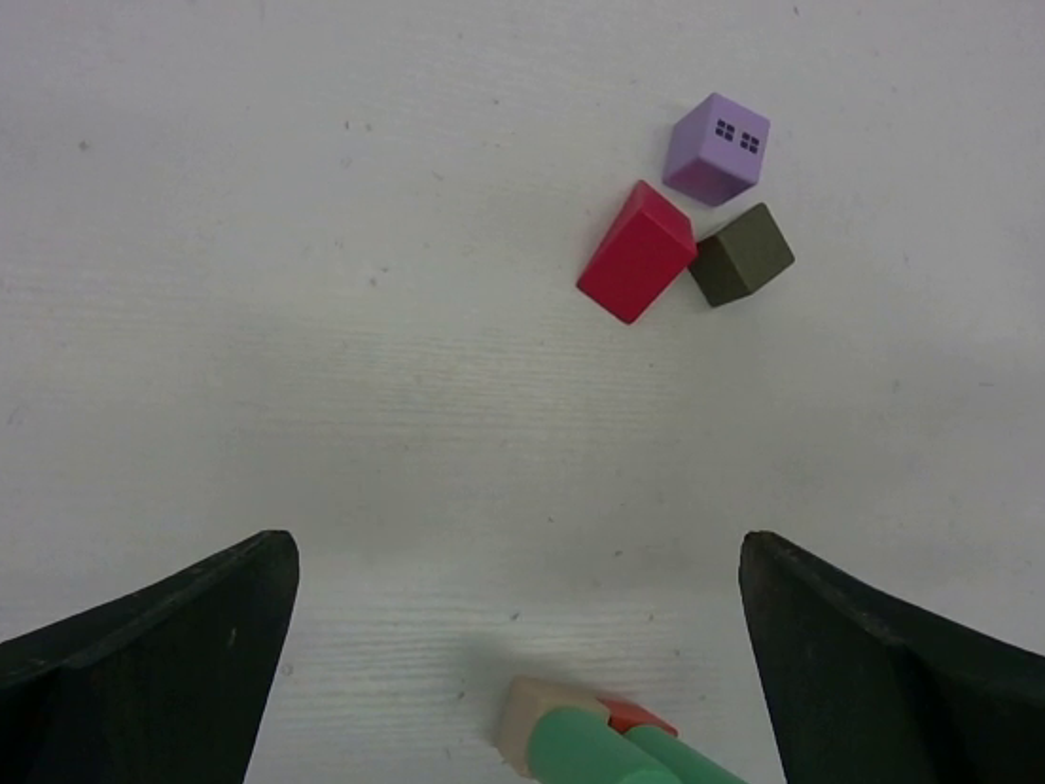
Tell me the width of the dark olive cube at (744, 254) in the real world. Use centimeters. 3.9 cm
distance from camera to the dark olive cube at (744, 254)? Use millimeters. 298 mm
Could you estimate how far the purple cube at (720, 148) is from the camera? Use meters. 0.294 m
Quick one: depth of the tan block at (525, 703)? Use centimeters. 27.0 cm
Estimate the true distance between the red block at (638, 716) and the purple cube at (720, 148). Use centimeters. 22.6 cm
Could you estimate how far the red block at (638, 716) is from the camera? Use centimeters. 28.2 cm
